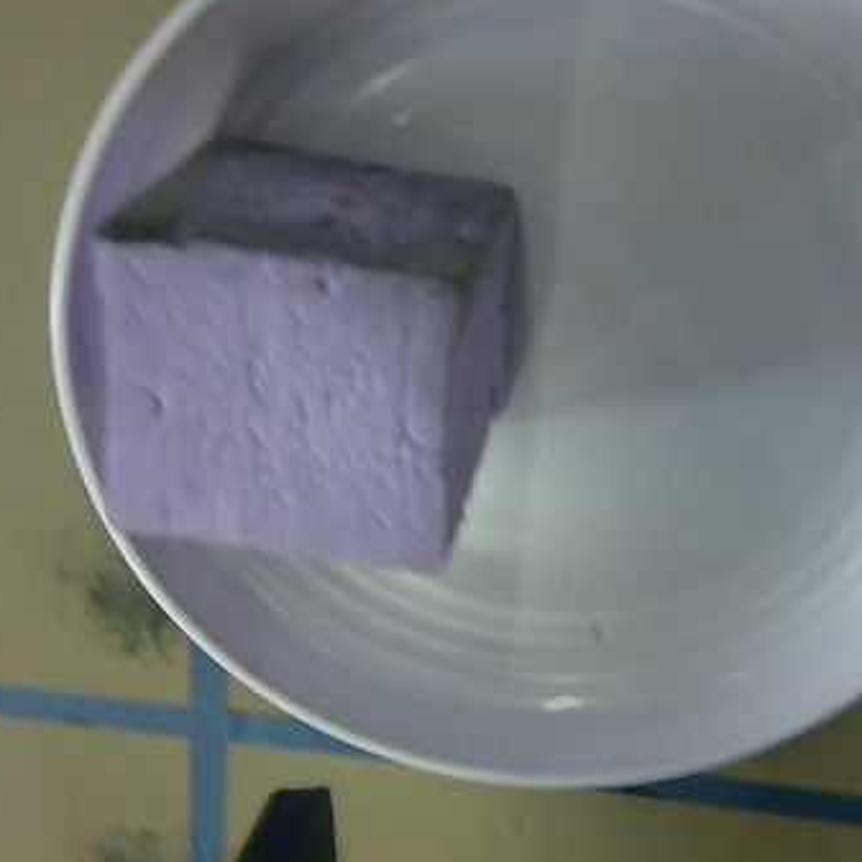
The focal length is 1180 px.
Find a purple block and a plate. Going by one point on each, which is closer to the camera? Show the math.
Purple block: at (292, 374), depth ≈ 19.5 cm
Plate: at (781, 333), depth ≈ 25.4 cm
Compare the depths: 19.5 < 25.4
Closer to the camera: purple block
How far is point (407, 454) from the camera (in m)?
0.200
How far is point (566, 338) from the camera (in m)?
0.257
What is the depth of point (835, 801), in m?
0.305
